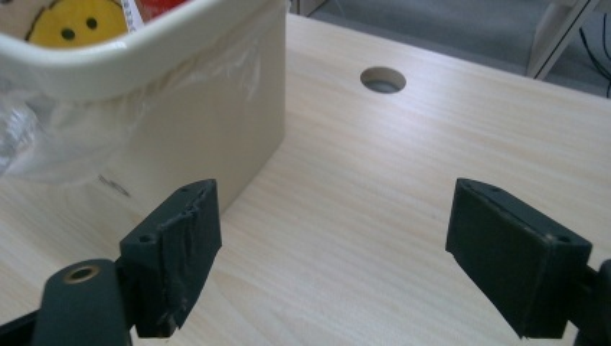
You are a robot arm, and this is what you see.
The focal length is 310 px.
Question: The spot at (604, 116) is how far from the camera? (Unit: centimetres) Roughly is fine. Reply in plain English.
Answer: The distance between the camera and the spot at (604, 116) comes out to 31cm.

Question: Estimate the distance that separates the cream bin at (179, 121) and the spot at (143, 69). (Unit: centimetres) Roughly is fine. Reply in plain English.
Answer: The distance from the cream bin at (179, 121) to the spot at (143, 69) is 4cm.

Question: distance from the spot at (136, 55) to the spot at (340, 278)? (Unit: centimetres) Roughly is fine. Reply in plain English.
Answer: The Euclidean distance from the spot at (136, 55) to the spot at (340, 278) measures 17cm.

